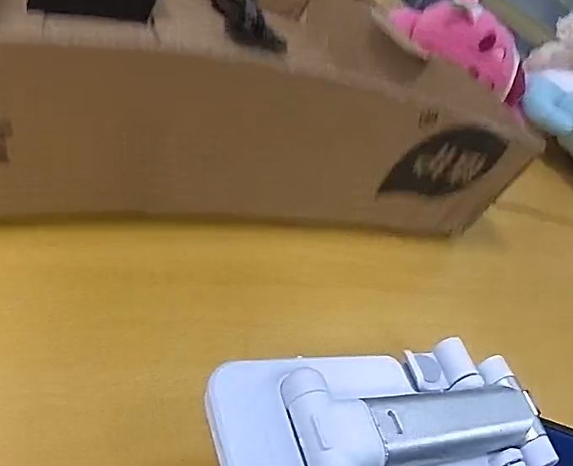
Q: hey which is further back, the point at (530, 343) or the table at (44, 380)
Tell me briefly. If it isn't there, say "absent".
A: Probably the point at (530, 343).
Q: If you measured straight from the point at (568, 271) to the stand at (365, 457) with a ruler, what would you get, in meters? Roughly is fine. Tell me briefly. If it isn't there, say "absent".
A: That's roughly 0.35 m.
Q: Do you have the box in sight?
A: Yep.
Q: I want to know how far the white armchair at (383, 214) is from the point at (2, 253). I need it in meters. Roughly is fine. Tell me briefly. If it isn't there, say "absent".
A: absent
